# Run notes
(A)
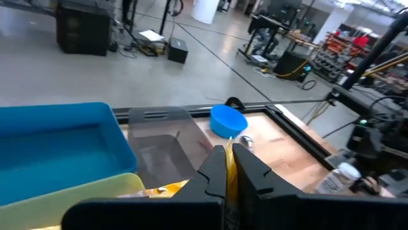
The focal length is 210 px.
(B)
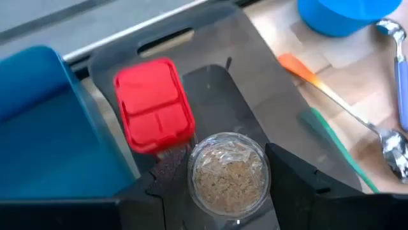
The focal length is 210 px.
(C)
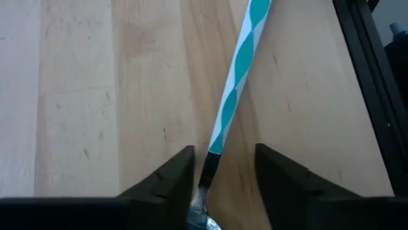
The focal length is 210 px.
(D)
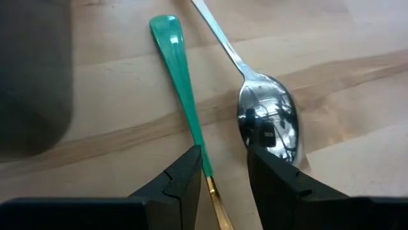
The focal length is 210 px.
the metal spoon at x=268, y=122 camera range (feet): 0.4
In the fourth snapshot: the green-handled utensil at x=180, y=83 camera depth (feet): 0.4
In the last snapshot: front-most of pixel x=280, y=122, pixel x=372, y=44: pixel x=280, y=122
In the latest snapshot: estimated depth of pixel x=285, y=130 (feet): 0.4
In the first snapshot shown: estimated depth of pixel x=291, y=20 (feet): 13.9
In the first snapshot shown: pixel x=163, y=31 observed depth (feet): 13.5
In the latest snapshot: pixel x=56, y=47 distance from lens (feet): 0.4
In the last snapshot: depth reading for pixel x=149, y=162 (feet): 0.4
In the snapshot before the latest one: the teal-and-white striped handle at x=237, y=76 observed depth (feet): 0.3
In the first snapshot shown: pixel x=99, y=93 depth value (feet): 6.6
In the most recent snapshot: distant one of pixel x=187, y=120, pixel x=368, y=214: pixel x=187, y=120
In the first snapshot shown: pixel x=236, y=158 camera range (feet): 0.3
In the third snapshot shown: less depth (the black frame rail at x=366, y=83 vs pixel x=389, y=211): pixel x=389, y=211
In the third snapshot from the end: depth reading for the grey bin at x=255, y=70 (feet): 0.8
